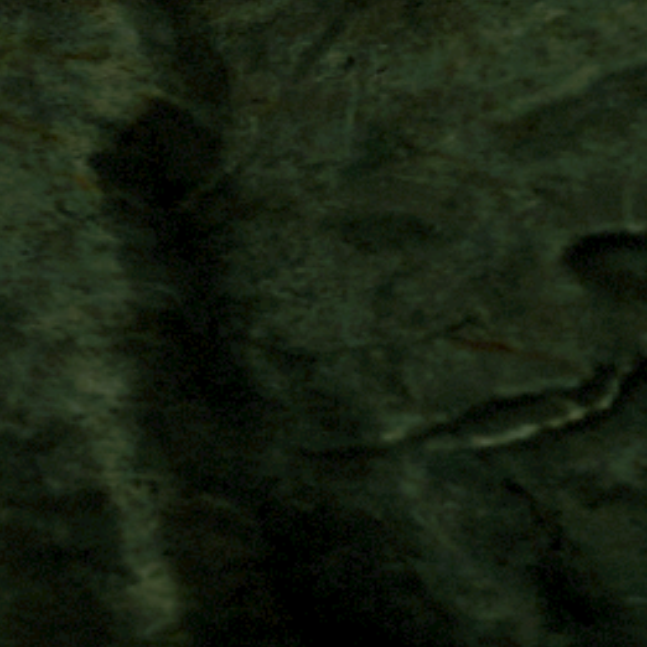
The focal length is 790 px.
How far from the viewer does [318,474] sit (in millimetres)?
806

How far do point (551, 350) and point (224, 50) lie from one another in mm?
500

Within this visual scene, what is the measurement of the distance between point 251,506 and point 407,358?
0.20 m

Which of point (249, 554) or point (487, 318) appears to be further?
point (249, 554)

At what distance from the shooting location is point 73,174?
0.87 meters

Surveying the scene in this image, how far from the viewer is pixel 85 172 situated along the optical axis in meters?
0.87

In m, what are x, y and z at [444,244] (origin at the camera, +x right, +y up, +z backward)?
(0.12, 0.08, -0.75)

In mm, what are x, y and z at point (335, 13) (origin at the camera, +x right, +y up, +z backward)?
(13, 337, -821)

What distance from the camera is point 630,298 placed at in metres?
0.66

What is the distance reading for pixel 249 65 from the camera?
2.86 feet

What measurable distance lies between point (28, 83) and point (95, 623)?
54 centimetres

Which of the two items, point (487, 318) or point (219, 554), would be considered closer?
point (487, 318)

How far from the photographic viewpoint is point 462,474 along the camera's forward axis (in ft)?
2.41

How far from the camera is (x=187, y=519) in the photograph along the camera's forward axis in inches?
31.9

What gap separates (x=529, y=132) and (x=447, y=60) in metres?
0.12

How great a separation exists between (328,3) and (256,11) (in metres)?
0.09

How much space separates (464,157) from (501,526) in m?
0.33

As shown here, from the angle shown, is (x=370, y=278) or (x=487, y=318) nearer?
(x=487, y=318)

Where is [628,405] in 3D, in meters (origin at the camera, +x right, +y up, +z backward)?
(0.26, -0.07, -0.67)

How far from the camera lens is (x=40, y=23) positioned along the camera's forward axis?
0.90 meters

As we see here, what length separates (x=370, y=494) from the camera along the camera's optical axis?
0.78m
